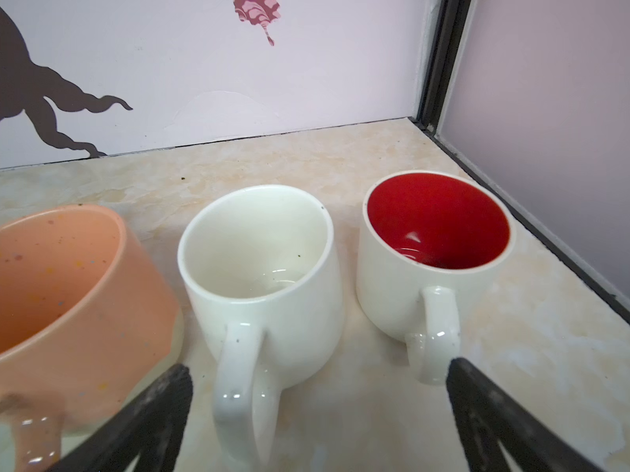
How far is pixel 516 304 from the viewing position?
20.1 centimetres

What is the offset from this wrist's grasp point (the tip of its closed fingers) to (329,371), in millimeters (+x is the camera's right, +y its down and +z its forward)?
(10, 36, 80)

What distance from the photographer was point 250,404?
106mm

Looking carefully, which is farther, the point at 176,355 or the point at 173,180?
the point at 173,180

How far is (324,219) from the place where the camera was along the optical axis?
0.146 metres

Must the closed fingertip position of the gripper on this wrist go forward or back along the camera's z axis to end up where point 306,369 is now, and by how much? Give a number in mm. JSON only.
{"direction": "forward", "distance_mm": 57}

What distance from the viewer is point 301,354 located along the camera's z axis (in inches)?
5.56

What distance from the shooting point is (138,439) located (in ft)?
0.233

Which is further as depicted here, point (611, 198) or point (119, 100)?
point (119, 100)

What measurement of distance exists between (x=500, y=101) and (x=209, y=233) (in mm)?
393

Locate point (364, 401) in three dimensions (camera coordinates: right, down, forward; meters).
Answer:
(0.030, 0.093, 0.164)

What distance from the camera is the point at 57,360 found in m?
0.106

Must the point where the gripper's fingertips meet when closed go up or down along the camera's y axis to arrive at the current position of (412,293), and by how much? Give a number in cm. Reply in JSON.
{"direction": "up", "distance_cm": 1.8}

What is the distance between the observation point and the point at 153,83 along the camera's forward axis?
38.5 cm

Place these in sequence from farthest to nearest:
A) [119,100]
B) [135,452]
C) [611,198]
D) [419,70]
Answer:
[419,70] → [119,100] → [611,198] → [135,452]

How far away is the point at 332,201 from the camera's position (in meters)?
0.294

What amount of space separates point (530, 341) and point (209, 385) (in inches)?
8.53

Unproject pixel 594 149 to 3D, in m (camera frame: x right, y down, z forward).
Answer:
(0.270, -0.078, 0.249)

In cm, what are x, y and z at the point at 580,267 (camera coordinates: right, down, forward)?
(27.5, 3.0, 27.3)

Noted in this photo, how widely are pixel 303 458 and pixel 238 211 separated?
136 millimetres

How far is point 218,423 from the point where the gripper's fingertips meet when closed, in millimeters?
43

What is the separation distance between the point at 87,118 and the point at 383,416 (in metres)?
0.522

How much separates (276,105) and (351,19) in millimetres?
164

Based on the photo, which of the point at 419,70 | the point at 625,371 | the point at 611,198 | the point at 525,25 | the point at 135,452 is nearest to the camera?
the point at 135,452

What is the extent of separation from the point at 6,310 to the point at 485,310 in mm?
300

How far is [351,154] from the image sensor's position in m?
0.360

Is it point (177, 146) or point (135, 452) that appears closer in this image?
point (135, 452)
